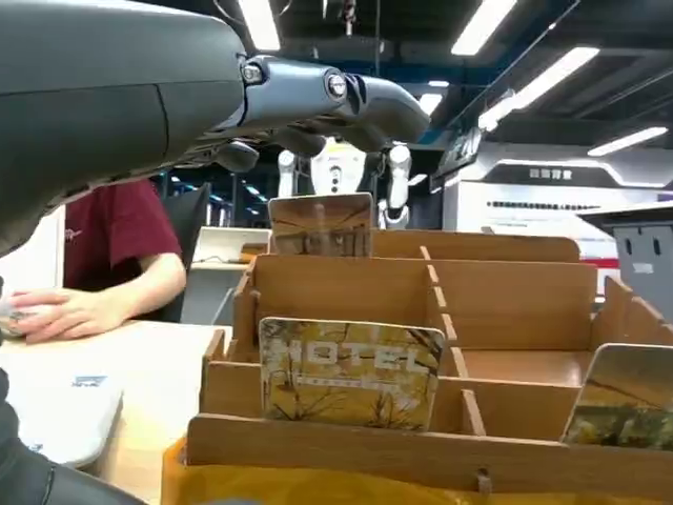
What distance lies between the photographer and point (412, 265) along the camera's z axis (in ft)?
0.83

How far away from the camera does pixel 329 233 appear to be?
0.25 meters

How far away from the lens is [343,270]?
256 mm

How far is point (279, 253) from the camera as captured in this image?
26.2cm

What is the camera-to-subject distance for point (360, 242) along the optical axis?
255 millimetres

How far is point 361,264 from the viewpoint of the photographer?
0.836ft

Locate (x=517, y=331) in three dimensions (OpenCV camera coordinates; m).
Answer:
(0.104, 0.046, 0.265)

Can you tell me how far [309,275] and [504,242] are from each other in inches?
4.86

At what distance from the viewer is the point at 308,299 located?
10.22 inches

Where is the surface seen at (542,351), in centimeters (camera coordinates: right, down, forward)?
(11.9, 5.8, 26.6)

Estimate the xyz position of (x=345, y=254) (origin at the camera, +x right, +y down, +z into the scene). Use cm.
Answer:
(0.5, 0.1, 25.9)

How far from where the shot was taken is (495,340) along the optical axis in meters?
0.27

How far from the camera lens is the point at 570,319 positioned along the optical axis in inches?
10.33
